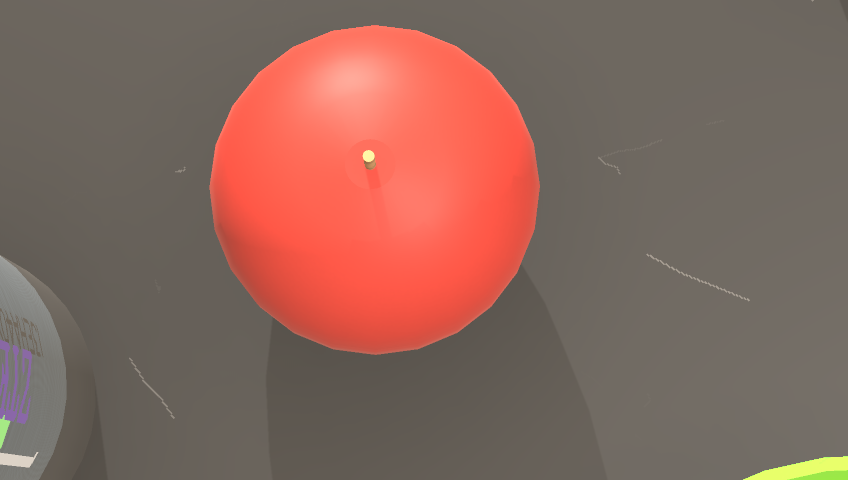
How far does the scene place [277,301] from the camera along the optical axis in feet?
1.50

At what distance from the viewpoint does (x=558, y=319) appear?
1.658 ft

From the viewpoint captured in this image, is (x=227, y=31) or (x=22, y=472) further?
(x=227, y=31)

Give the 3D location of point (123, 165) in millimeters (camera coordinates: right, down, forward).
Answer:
(-76, -19, 511)

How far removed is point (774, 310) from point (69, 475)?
178 mm

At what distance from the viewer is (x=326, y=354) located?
1.656 ft

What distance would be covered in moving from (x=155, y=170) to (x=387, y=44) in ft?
0.28

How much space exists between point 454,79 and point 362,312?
0.183ft

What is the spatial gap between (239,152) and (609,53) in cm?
11.1

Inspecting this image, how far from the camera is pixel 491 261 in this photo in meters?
0.45

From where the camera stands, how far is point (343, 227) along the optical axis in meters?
0.44

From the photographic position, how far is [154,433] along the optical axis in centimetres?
50.2

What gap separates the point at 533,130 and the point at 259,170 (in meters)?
0.09

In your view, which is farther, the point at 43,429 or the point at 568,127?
the point at 568,127

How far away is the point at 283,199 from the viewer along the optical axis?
443mm

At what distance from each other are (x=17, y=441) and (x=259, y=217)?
0.236 ft

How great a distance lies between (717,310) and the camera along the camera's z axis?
505 millimetres

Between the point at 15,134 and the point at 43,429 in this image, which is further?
the point at 15,134

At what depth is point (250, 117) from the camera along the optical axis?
1.488 feet

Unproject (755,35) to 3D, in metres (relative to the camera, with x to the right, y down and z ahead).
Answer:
(0.084, -0.052, 0.515)

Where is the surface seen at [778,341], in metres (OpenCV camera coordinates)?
(0.088, 0.025, 0.504)
